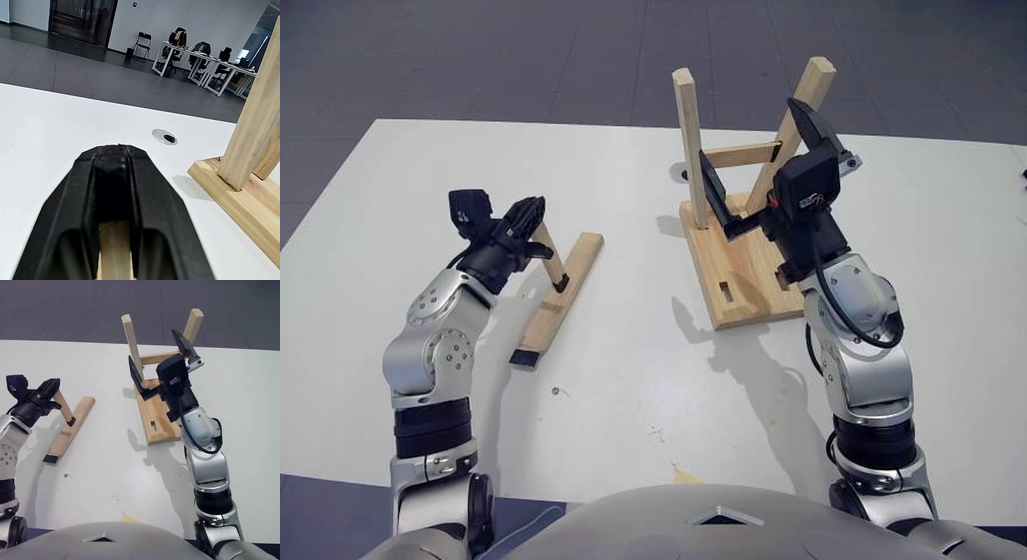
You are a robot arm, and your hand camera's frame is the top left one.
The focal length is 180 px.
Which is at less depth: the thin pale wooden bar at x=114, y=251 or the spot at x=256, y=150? the thin pale wooden bar at x=114, y=251
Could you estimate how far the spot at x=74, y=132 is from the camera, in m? 0.307 metres
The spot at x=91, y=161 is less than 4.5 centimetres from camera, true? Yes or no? no
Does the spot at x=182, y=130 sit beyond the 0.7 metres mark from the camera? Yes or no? no
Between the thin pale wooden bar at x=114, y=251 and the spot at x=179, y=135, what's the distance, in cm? 39.3 centimetres
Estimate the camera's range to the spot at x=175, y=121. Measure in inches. 20.3 inches
